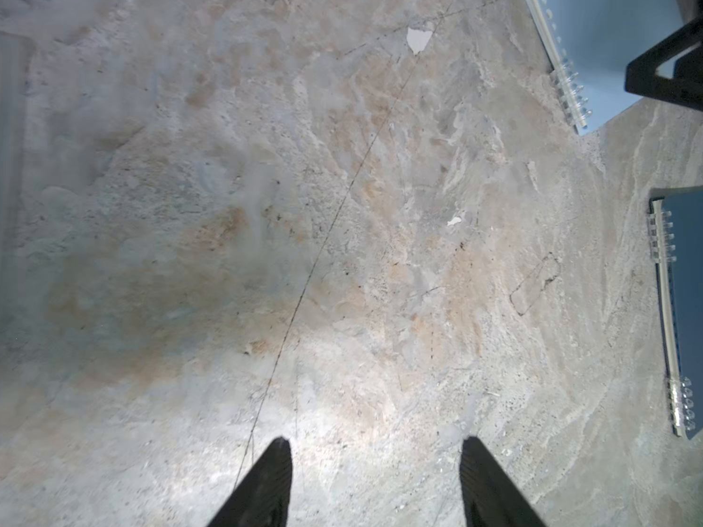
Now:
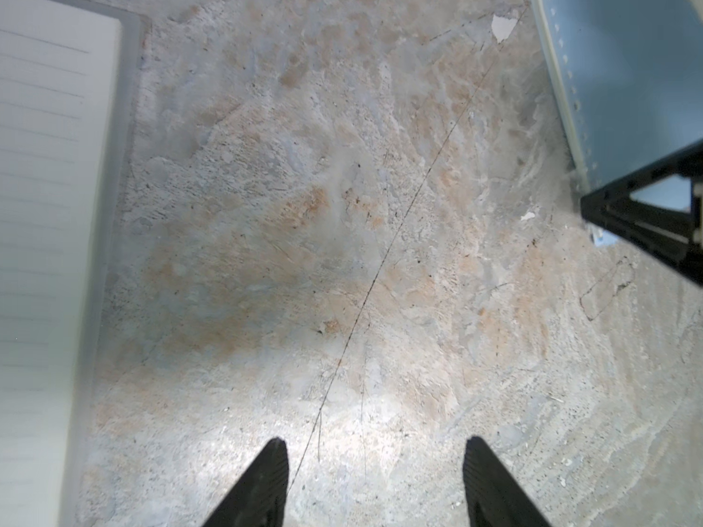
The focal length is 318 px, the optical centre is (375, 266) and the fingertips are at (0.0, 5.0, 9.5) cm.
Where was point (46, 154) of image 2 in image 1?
out of view
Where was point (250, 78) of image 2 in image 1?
[153, 99]
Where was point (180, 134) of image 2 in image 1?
[76, 161]
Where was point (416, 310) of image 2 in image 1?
[347, 321]
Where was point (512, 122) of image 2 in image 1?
[433, 131]
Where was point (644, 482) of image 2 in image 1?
[581, 462]
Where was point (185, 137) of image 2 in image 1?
[83, 164]
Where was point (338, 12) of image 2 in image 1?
[245, 29]
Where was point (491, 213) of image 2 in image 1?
[417, 220]
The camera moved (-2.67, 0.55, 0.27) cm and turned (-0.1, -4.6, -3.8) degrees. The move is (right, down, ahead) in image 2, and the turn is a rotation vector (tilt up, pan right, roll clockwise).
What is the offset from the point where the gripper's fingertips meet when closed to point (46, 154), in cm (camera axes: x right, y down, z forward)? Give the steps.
Match in image 1: out of view, so can't triangulate
Estimated depth: about 13.4 cm
Right of the camera: about -13.9 cm
Down from the camera: about -4.5 cm
From the fingertips = (right, down, depth) - fingertips = (-13.9, -4.5, 13.4) - (0.0, 5.0, 9.5) = (-13.9, -9.5, 3.9) cm
Between the fingers? no
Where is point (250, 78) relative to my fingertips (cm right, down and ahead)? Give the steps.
Match in image 1: (153, 99)
Lens distortion: small
Corrected for the turn = (153, 99) rotated by (0.1, 4.6, 3.8) degrees = (200, 94)
Parallax in x = 200 - 250 = -50 px
Pixels from centre = 200 - 375 = -175 px
Depth = (focal length * move right - pixels from centre * move ahead) / parallax = (318 * (-2.67) - (-175) * 0.27) / (-50) = (-849.06 - (-47.25)) / (-50) = -801.81 / (-50) = 16.0 cm
Right of the camera: about -6.3 cm
Down from the camera: about -8.9 cm
From the fingertips = (right, down, depth) - fingertips = (-6.3, -8.9, 16.0) - (0.0, 5.0, 9.5) = (-6.3, -13.9, 6.5) cm
Between the fingers? no
